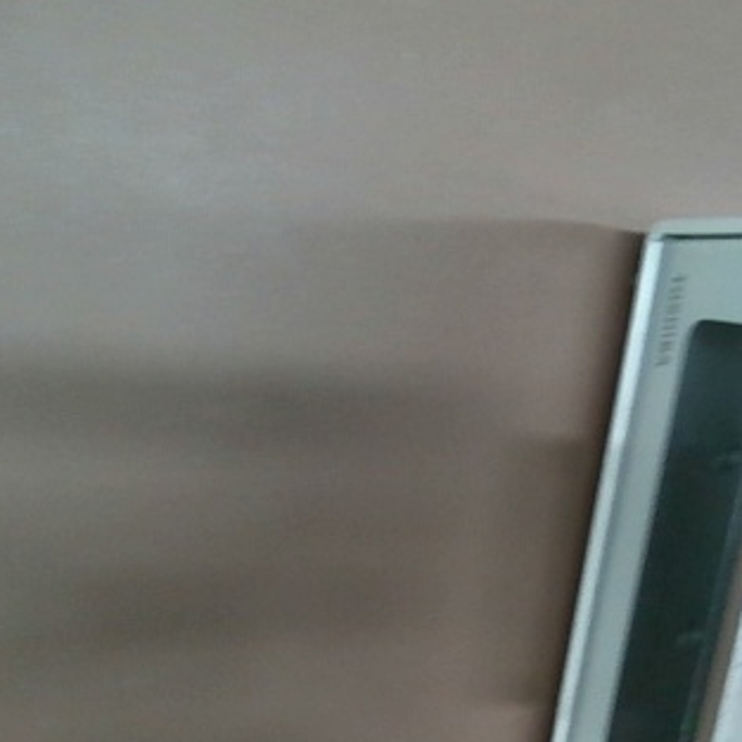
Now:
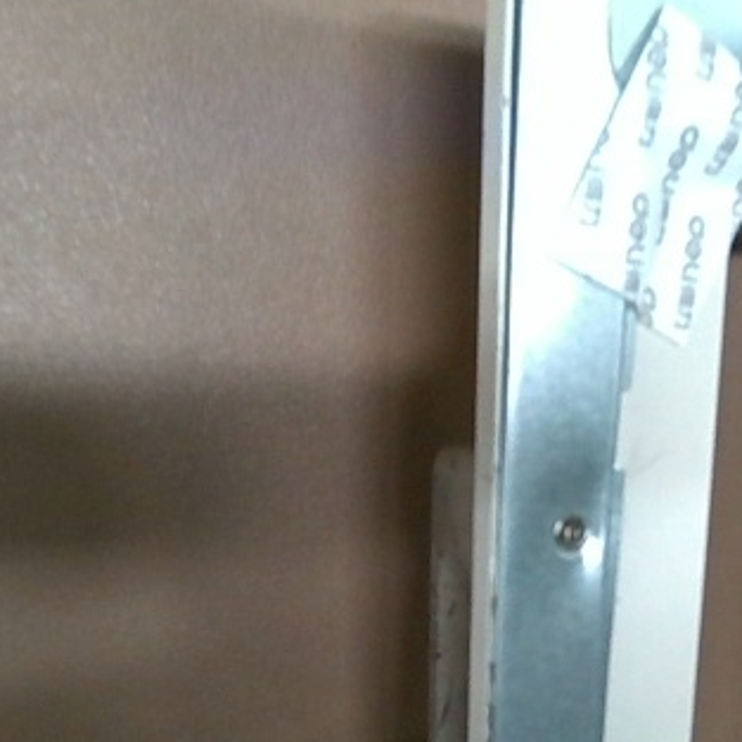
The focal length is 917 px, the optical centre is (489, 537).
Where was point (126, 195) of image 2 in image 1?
[201, 241]
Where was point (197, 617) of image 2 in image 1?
[206, 398]
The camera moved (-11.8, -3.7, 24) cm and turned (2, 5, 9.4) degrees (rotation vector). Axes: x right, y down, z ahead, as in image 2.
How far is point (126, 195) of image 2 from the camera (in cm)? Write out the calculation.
Match in image 1: (201, 241)
Lens distortion: small
Without the rotation = (201, 241) rotated by (-2, -5, -9.4) degrees = (70, 325)
Parallax in y = 325 - 195 = 130 px
Pixels from centre = 325 - 537 = -212 px
Depth = (focal length * move down - pixels from centre * move ahead) / parallax = (917 * (-3.7) - (-212) * 24) / 130 = (-3392.9 - (-5088)) / 130 = 1695.1 / 130 = 13.0 cm
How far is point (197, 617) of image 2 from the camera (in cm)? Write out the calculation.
Match in image 1: (206, 398)
Lens distortion: small
Without the rotation = (206, 398) rotated by (-2, -5, -9.4) degrees = (100, 483)
Parallax in y = 483 - 617 = -134 px
Pixels from centre = 483 - 537 = -54 px
Depth = (focal length * move down - pixels from centre * move ahead) / parallax = (917 * (-3.7) - (-54) * 24) / (-134) = (-3392.9 - (-1296)) / (-134) = -2096.9 / (-134) = 15.6 cm
